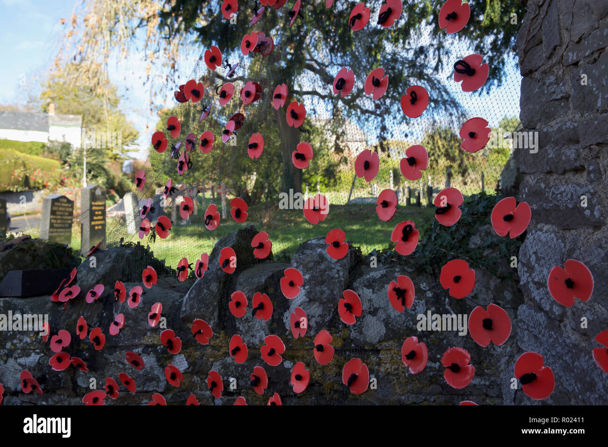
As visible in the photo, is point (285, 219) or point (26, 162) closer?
point (285, 219)

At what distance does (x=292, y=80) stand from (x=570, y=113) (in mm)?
1694

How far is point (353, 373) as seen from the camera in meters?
2.25

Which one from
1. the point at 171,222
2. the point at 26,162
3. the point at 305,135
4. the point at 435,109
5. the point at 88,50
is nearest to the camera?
the point at 435,109

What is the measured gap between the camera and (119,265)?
338cm

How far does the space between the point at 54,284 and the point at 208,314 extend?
166cm

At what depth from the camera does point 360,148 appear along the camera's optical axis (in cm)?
246

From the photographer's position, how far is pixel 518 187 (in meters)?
2.73

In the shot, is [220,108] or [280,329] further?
[220,108]

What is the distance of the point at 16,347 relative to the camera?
3.17 metres

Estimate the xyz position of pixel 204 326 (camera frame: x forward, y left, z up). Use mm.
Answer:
(2689, 655, -674)

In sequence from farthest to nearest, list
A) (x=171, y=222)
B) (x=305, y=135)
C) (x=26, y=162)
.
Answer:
(x=26, y=162), (x=171, y=222), (x=305, y=135)

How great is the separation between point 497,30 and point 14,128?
137 ft

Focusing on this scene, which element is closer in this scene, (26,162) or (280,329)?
(280,329)

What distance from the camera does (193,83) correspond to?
3.00m

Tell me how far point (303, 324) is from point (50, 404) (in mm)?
2191

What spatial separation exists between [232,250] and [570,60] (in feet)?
6.92

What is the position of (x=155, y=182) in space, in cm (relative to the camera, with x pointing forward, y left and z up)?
(336, 121, 34)

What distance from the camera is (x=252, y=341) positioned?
2645 millimetres

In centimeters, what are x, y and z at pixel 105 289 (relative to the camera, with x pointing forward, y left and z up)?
(325, 157, -52)

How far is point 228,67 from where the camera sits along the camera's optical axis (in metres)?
3.02

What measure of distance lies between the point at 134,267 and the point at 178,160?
99cm

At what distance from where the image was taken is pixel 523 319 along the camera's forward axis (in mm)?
2076
